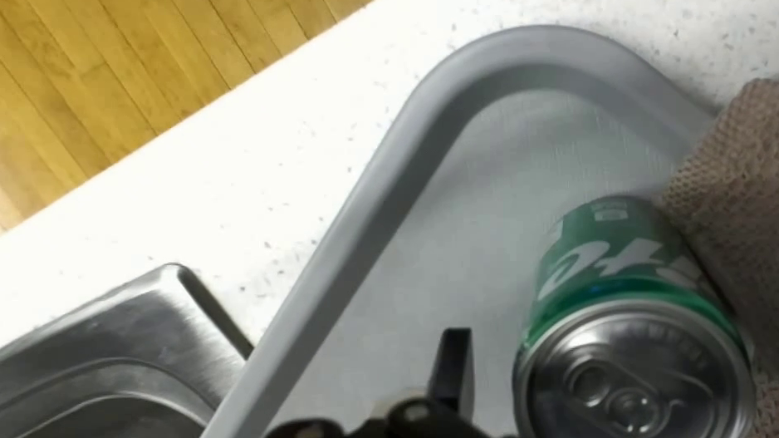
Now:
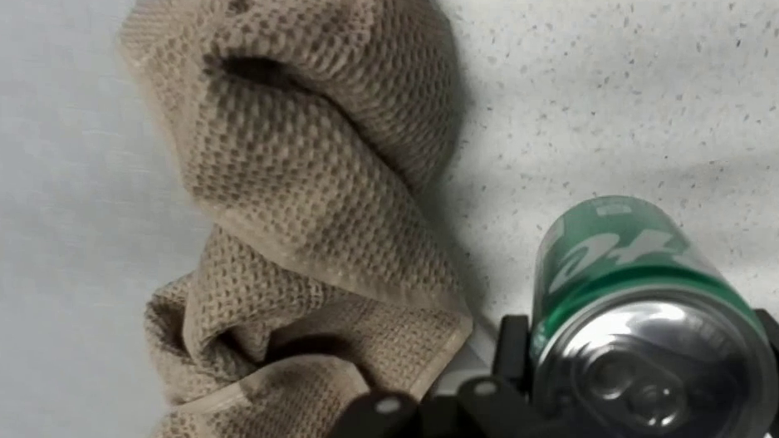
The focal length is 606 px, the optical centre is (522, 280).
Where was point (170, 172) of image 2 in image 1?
hidden
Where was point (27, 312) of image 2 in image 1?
out of view
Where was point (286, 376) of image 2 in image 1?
out of view
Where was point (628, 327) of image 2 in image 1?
moved
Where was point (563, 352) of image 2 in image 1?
moved
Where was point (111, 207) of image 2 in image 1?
hidden
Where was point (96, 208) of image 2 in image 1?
hidden
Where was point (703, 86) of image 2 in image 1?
out of view
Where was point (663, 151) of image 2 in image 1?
out of view
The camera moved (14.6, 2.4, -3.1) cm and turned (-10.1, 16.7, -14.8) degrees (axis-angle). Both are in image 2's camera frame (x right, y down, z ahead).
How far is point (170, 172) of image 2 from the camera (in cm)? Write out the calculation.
Same point in image 1: hidden, so can't triangulate
Estimated depth ~ 27.5 cm
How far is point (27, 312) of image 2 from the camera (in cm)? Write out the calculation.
Same point in image 1: out of view, so can't triangulate
Estimated depth ~ 30.5 cm
